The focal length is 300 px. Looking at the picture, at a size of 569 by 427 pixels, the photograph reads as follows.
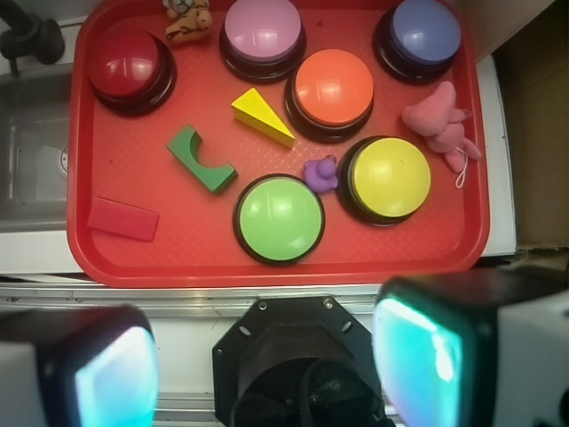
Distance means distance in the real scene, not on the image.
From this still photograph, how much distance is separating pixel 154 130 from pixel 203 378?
0.809ft

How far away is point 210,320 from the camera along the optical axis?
0.278 meters

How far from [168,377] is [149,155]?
21.7 centimetres

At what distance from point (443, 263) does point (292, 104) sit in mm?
213

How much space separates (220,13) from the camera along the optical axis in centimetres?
29.7

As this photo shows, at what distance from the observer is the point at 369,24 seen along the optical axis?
0.308 meters

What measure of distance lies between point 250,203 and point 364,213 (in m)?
0.104

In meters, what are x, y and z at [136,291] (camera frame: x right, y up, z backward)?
(-0.141, -0.075, -0.273)

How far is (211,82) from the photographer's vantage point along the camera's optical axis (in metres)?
0.292

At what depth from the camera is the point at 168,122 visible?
0.286m

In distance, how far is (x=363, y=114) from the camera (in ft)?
0.883

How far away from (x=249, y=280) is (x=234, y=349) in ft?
0.206

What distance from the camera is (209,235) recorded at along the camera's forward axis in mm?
282

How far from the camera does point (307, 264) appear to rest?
0.288 meters

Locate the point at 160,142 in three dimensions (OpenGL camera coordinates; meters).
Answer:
(-0.122, 0.070, -0.284)

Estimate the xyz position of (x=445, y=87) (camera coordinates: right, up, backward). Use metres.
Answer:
(0.142, 0.111, -0.257)

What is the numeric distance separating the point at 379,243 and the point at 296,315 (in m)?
0.107

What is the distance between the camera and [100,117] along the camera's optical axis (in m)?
0.282
